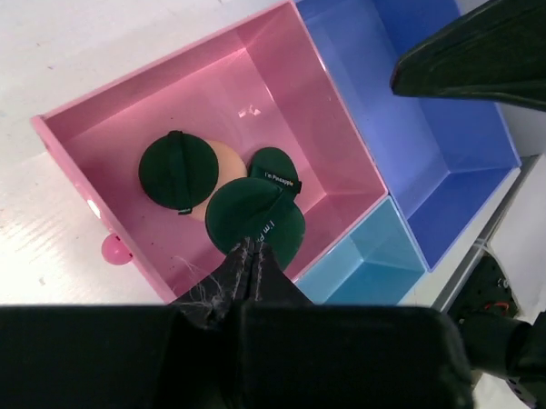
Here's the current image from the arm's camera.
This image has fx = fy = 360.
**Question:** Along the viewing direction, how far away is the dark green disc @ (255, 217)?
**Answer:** 0.157 metres

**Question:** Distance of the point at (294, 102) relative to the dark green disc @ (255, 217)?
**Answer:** 0.150 metres

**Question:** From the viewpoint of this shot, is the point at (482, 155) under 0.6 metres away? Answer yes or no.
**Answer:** yes

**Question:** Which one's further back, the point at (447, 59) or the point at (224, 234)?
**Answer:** the point at (224, 234)

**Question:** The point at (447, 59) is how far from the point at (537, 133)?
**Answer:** 0.515 metres

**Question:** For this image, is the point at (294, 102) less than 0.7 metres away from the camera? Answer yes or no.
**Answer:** yes

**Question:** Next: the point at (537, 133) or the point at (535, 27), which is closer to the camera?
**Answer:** the point at (535, 27)

